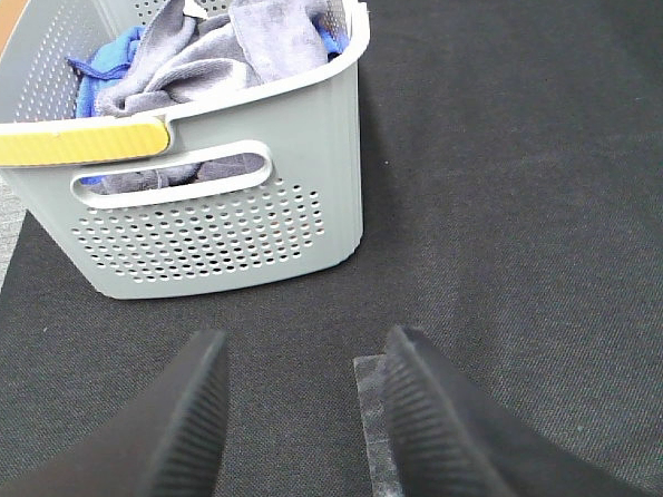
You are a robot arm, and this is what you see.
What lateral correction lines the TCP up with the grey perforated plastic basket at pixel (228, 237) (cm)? left 4.9 cm
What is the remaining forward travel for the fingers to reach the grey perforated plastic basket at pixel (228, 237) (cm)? about 25.6 cm
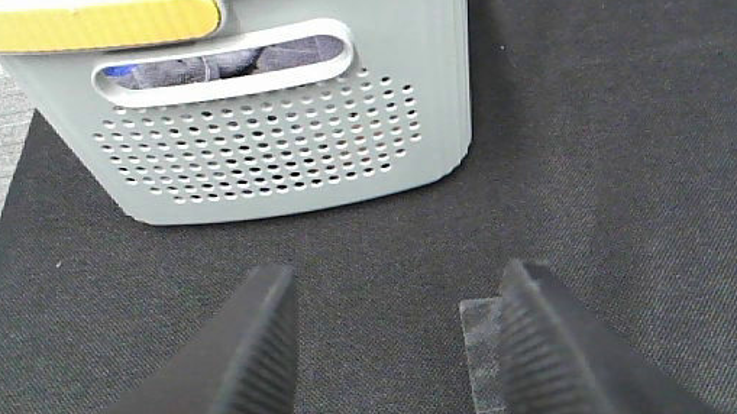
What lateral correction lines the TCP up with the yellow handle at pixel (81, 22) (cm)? left 12.4 cm
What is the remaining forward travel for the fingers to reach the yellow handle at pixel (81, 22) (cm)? about 18.7 cm
